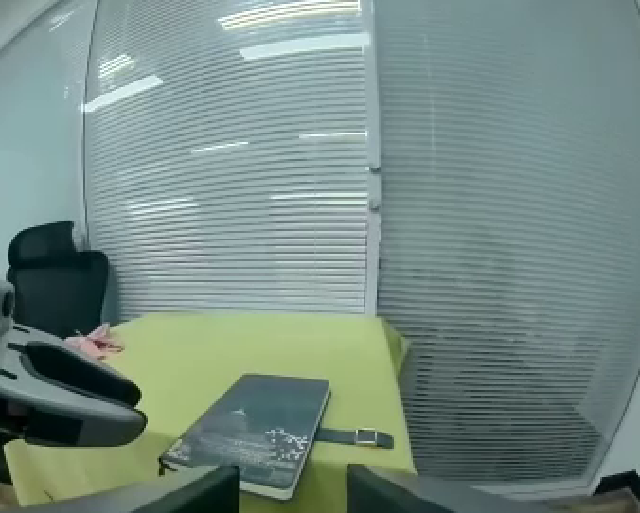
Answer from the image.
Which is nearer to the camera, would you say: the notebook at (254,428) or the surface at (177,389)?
the notebook at (254,428)
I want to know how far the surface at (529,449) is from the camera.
Close to 30.2in.
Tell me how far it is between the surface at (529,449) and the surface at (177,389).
I get 46.5in.
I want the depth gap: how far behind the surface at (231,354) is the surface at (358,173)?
By about 11.5in.
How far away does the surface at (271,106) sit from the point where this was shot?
Estimated at 32.7in.
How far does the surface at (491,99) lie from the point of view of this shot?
About 29.5in.
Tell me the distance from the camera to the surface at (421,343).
Estimated at 32.0in.
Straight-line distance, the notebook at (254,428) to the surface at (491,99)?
That's roughly 38.8in.
